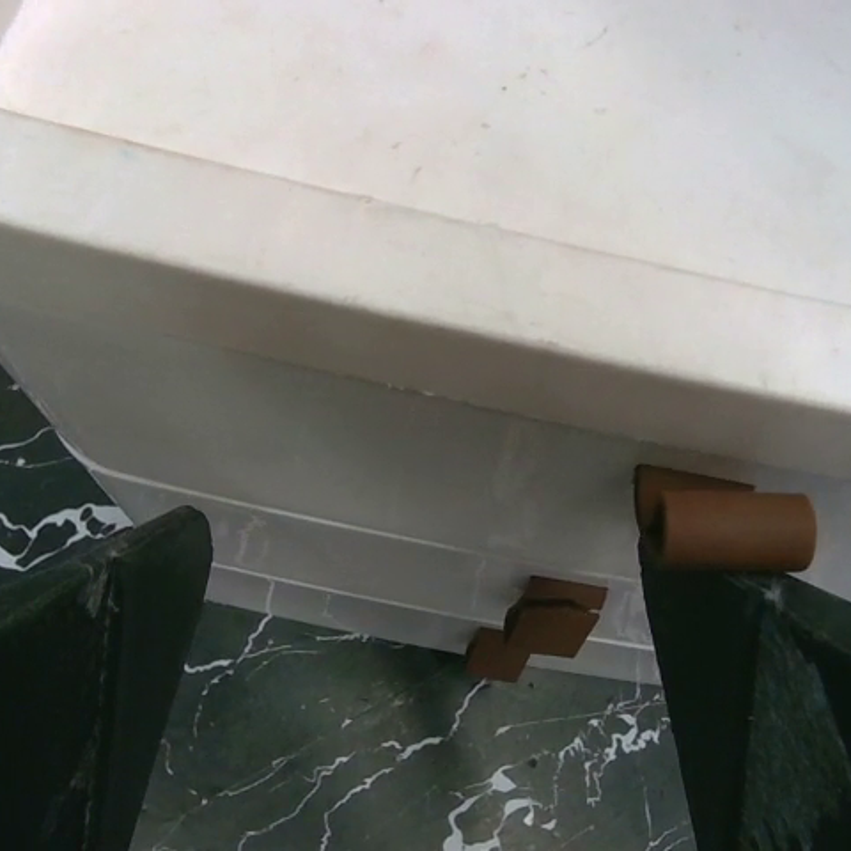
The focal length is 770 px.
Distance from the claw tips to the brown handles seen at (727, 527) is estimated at 6 centimeters.
